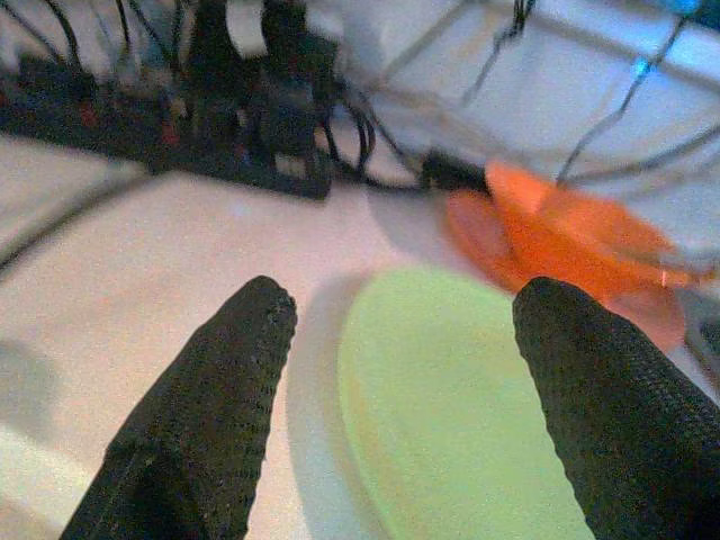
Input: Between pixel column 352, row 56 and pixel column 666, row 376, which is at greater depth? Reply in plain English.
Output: Of pixel column 352, row 56 and pixel column 666, row 376, the one with the larger depth is pixel column 352, row 56.
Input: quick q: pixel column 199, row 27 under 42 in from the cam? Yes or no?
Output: Yes
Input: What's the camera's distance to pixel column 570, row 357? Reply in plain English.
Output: Looking through the camera, pixel column 570, row 357 is about 3.1 in away.
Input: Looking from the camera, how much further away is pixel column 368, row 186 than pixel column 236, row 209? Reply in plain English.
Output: In this image, pixel column 368, row 186 is behind pixel column 236, row 209 by roughly 4.7 in.
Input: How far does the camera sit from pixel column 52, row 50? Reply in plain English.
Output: From the lens, pixel column 52, row 50 is about 15.8 in away.
